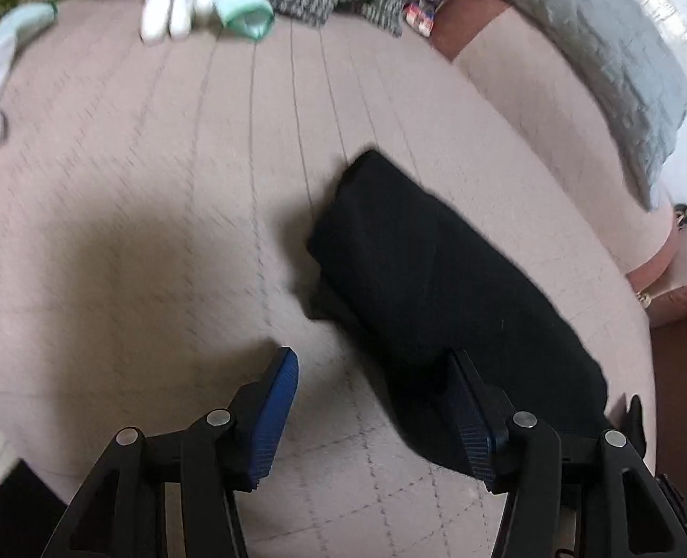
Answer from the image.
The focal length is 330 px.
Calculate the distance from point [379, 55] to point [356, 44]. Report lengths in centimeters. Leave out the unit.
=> 3.1
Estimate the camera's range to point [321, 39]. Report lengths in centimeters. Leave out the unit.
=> 27.1
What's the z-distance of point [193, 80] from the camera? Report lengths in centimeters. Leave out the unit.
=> 16.8
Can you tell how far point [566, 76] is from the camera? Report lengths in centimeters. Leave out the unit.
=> 41.6
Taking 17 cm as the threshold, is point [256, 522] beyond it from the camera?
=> no
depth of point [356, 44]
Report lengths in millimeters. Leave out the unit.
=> 304
